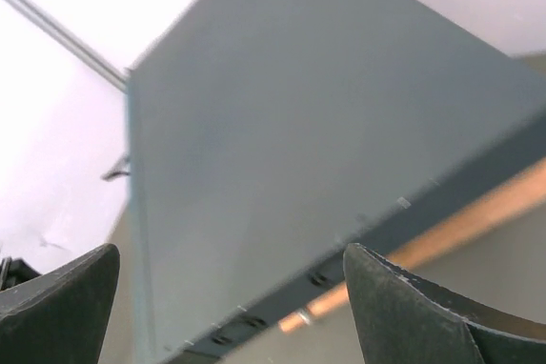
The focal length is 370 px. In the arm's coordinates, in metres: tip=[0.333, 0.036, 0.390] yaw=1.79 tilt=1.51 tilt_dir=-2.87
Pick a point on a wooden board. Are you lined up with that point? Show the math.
Wooden board: pixel (521, 192)
Spot straight below the gripper: (308, 300)
Gap right in the image ≈ 0.149 m
Gap up in the image ≈ 0.184 m
Image right, in the arm's axes = (cos(yaw), sin(yaw)) = (cos(1.79), sin(1.79)) = (-0.217, 0.976)
Image up, in the arm's axes = (-sin(yaw), cos(yaw)) = (-0.976, -0.217)
Move = gap right × image right + gap up × image up = 0.149 × (-0.217, 0.976) + 0.184 × (-0.976, -0.217) = (-0.212, 0.105) m
New position = tip + move = (0.333, 0.036) + (-0.212, 0.105) = (0.121, 0.141) m
Length of the move = √((-0.212)² + 0.105²) = 0.237 m
Lined up (within 0.02 m)? 0.237 ≥ 0.02, so no
